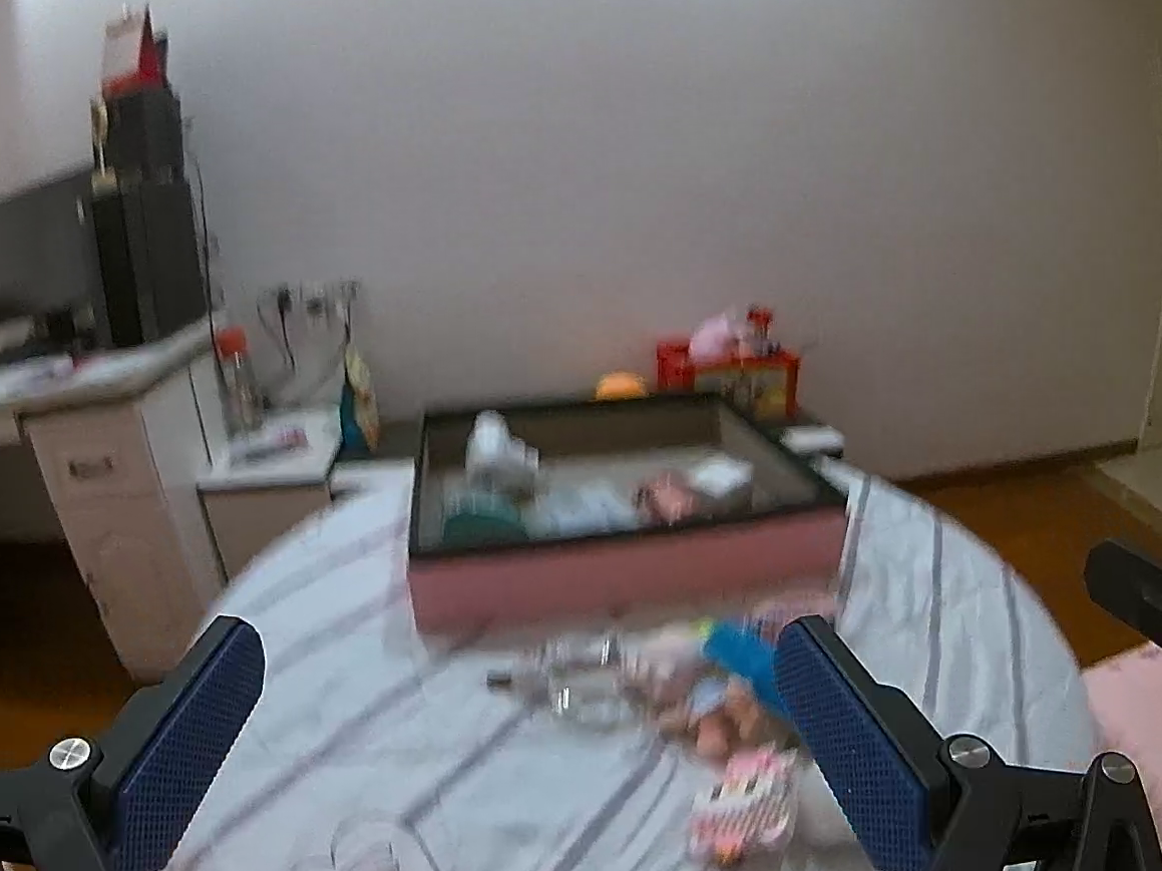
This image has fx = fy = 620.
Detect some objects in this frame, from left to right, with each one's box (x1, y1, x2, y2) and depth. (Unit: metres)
black speaker: [88, 180, 207, 348]; 1.108 m
black speaker: [95, 84, 184, 188]; 1.028 m
white desk: [198, 409, 342, 581]; 1.224 m
pink storage box: [408, 394, 846, 631]; 0.354 m
clear plastic object: [488, 633, 640, 730]; 0.293 m
red toy shelf: [657, 339, 800, 420]; 1.404 m
blue plastic object: [703, 623, 790, 718]; 0.258 m

